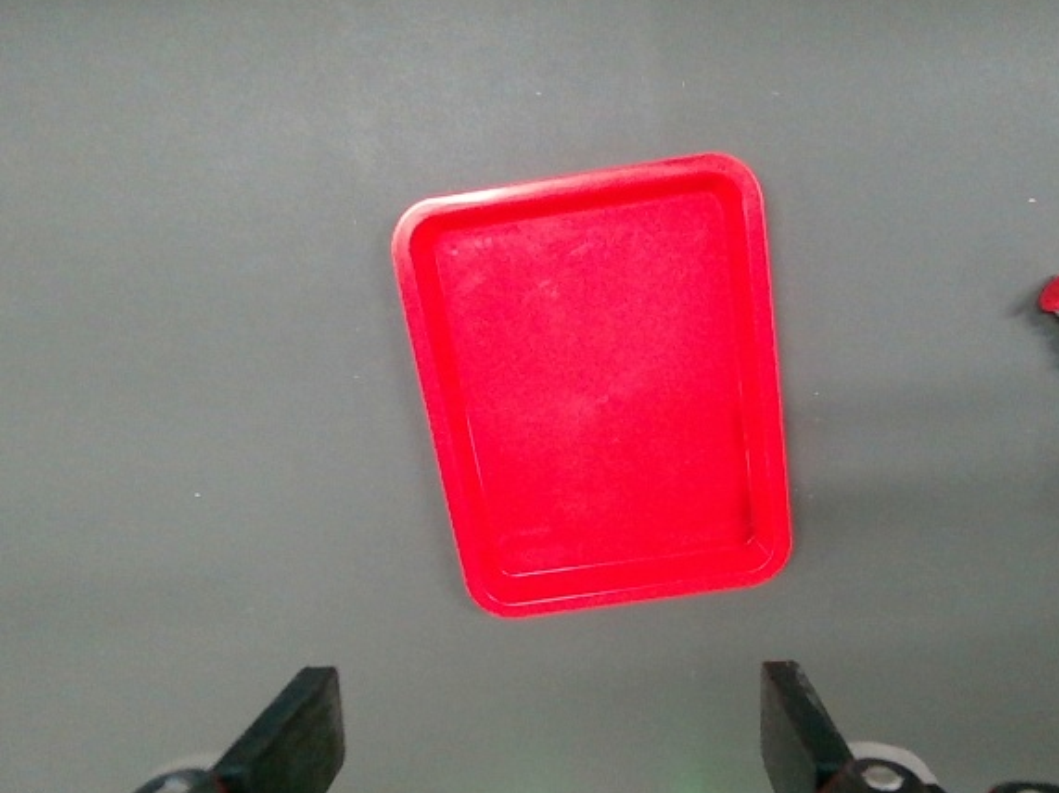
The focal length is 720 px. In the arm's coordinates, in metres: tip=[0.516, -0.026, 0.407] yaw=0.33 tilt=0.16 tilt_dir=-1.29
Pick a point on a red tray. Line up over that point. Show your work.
Red tray: pixel (594, 386)
Going straight down, the gripper lands at: (589, 388)
Offset right in the picture ≈ 0.004 m
Offset up in the picture ≈ 0.002 m
Picture right, in the arm's axes = (cos(yaw), sin(yaw)) = (cos(0.33), sin(0.33)) = (0.946, 0.324)
Picture up, in the arm's axes = (-sin(yaw), cos(yaw)) = (-0.324, 0.946)
Move = offset right × picture right + offset up × picture up = 0.004 × (0.946, 0.324) + 0.002 × (-0.324, 0.946) = (0.003, 0.003) m
Goal = tip + move = (0.516, -0.026) + (0.003, 0.003) = (0.519, -0.023) m
Distance to move = √(0.003² + 0.003²) = 0.004 m
Already lined up (within 0.02 m)? 0.004 < 0.02, so yes
